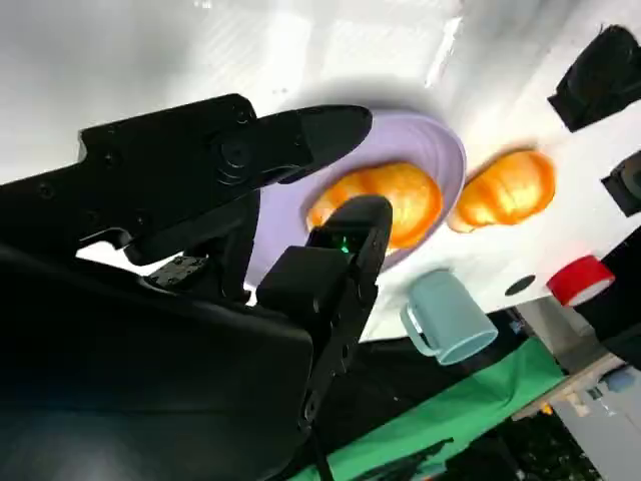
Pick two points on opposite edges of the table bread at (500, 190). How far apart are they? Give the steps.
True size ≈ 6.2 cm
Edges: (495, 158), (506, 225)
Size in pixels = sqrt((506 - 495)^2 + (225 - 158)^2) = 68 px
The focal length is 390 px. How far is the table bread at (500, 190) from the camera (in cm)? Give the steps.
Distance = focal length * true size / size in pixels = 390 * 6.2 / 68 = 35.6 cm
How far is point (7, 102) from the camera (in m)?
0.178
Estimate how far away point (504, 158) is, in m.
0.344
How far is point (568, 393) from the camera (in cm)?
202.0
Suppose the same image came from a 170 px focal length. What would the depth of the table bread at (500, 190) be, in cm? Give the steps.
Distance = focal length * true size / size in pixels = 170 * 6.2 / 68 = 15.5 cm
